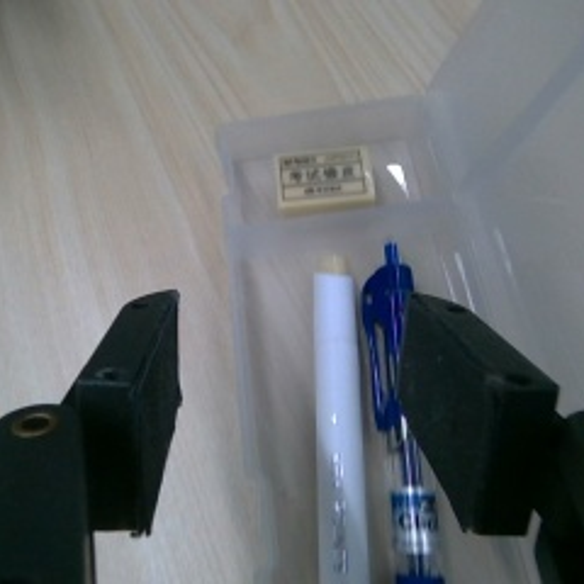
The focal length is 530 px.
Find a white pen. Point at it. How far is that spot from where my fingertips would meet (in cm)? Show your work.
Where the fingertips would meet: pixel (279, 322), depth: about 11.2 cm
White pen: pixel (341, 412), depth: about 14.6 cm
Ahead = object depth - fingertip depth = 14.6 - 11.2 = 3.4 cm
Right of the fingertips: about 2.0 cm
Down from the fingertips: about 2.7 cm
Straight-line distance = sqrt(ahead^2 + right^2 + down^2) = sqrt(3.4^2 + 2.0^2 + 2.7^2) = 4.8 cm
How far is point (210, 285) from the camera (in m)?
0.181
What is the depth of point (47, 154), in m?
0.213
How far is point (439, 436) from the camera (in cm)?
8.2
